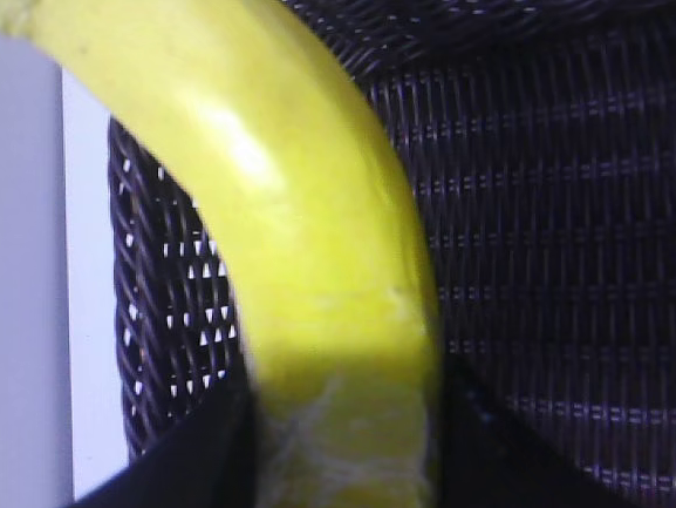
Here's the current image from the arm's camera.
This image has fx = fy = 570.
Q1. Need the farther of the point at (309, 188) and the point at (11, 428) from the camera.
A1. The farther one is the point at (11, 428).

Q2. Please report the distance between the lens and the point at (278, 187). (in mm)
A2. Roughly 83 mm from the viewpoint.

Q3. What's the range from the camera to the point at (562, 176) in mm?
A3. I'd estimate 206 mm.

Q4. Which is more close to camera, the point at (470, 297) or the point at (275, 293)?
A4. That would be the point at (275, 293).

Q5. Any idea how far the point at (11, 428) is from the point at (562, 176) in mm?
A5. It's about 345 mm.

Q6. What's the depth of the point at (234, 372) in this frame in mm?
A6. It's 108 mm away.

